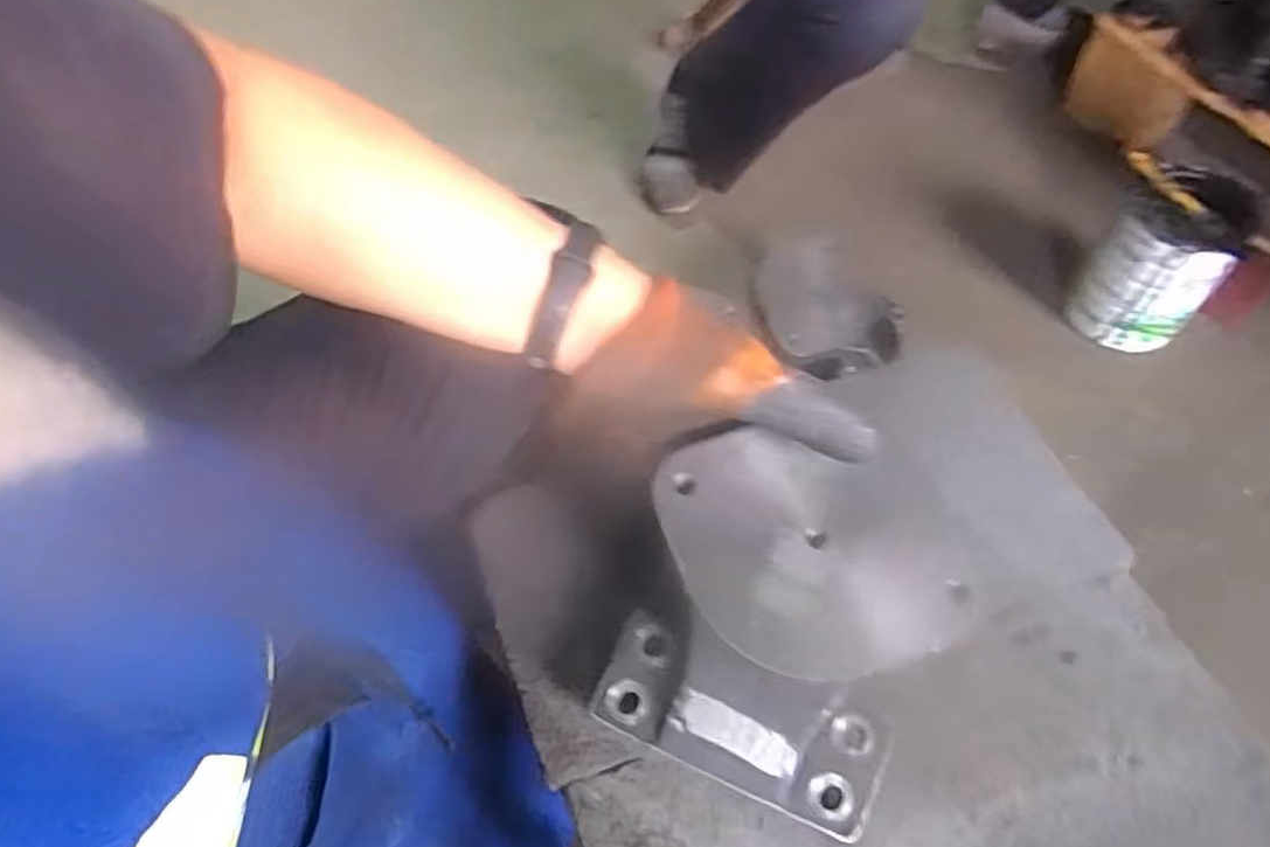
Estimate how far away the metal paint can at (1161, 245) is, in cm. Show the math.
Endpoints: (1225, 174), (1098, 346)
Real size ≈ 23.3 cm
Size in the image = √((1225 − 1098)² + (346 − 174)²) = 214 px
Focal length ≈ 800 px
Depth = focal length × real size ÷ size in the image = 800 × 23.3 ÷ 214 = 87.1 cm
